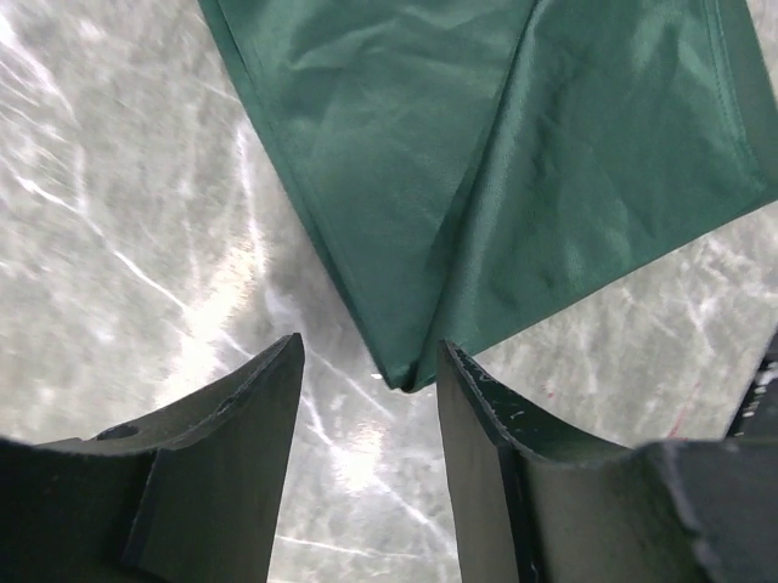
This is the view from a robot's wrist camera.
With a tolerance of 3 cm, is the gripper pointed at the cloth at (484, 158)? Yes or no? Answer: no
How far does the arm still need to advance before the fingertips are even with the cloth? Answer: 11.5 cm
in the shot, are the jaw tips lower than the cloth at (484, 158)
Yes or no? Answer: yes
